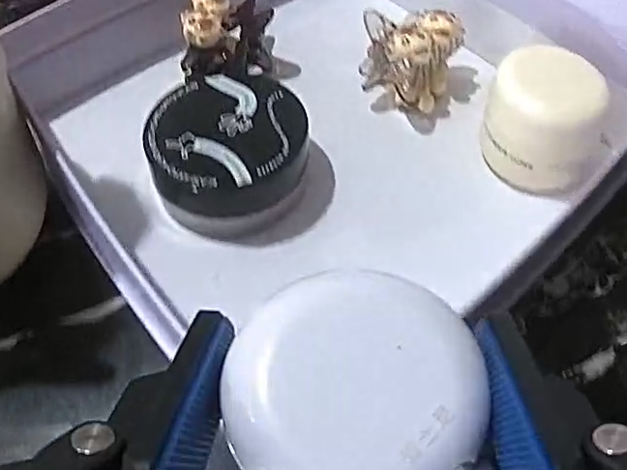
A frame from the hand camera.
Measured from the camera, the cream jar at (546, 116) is 0.229 m away.
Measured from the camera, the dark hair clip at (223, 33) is 0.269 m away.
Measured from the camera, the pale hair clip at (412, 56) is 0.264 m away.
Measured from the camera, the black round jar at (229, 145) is 0.226 m away.
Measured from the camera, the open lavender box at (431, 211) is 0.253 m away.
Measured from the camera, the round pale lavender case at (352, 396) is 0.095 m away.
